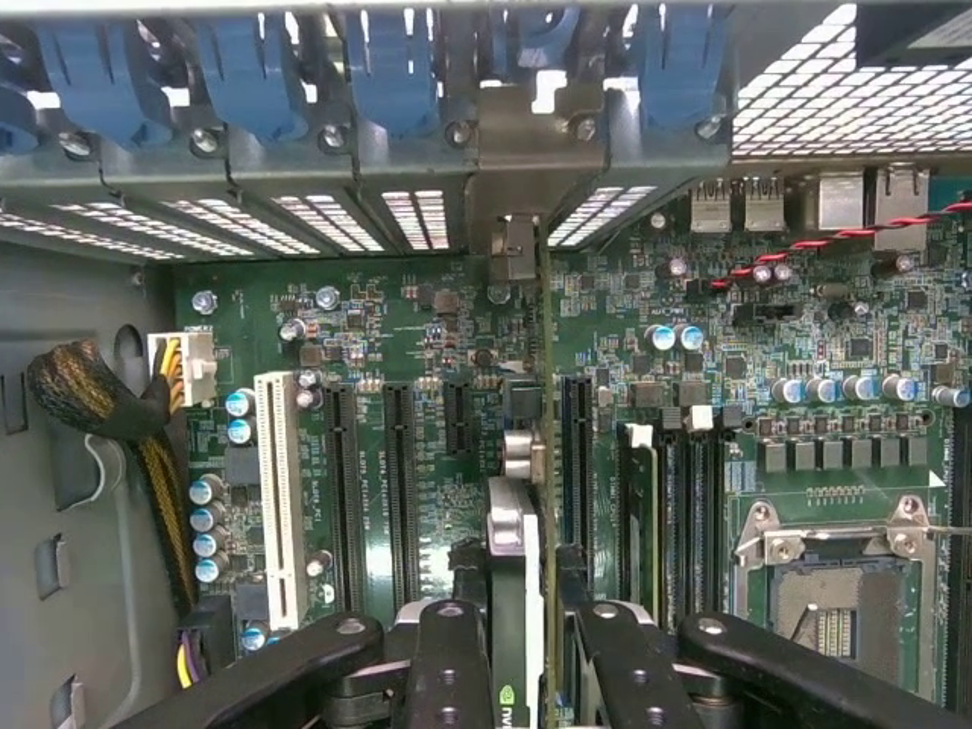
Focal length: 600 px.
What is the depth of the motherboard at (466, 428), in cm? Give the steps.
True size ≈ 27.2 cm
Endpoints: (187, 411), (950, 460)
Size in pixels = √((950 - 187)² + (460 - 411)²) = 765 px
Depth = focal length · true size / size in pixels = 600 · 27.2 / 765 = 21.3 cm
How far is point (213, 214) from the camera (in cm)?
12.3
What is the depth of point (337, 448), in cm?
20.5
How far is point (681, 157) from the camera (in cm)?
9.8
